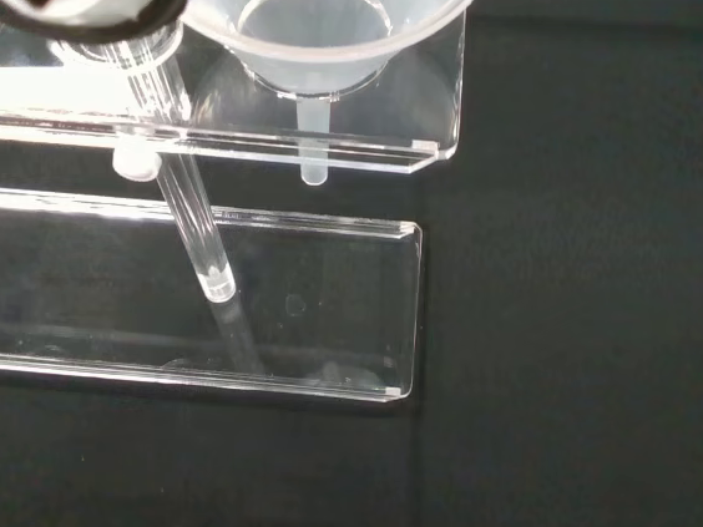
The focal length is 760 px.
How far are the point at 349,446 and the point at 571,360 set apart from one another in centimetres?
11.6

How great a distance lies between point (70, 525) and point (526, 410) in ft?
0.69

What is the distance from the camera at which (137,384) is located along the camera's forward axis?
0.36 m

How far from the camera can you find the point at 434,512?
338 mm

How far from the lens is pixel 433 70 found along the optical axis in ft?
0.70

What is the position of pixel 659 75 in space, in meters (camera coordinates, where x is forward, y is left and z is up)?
(0.456, -0.183, 0.112)

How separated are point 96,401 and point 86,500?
45mm

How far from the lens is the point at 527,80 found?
1.489 feet

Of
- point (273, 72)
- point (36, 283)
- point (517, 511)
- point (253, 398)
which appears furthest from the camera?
point (36, 283)

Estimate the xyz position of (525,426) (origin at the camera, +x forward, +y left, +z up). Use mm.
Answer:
(356, -81, -77)

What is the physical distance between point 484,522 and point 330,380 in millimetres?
94

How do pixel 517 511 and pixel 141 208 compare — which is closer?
pixel 517 511

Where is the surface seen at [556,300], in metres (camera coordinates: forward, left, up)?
(0.387, -0.104, -0.019)

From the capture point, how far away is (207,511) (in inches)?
13.30

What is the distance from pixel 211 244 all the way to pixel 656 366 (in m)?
0.22

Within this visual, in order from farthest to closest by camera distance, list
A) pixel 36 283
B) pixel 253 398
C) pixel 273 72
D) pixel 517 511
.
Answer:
pixel 36 283, pixel 253 398, pixel 517 511, pixel 273 72

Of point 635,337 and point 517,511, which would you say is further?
point 635,337

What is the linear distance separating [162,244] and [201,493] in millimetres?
130

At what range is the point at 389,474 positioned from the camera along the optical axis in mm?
346

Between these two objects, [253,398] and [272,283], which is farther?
[272,283]

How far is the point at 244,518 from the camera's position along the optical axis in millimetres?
336

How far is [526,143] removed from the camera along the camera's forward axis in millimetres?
432

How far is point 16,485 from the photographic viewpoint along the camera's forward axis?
34.3 centimetres
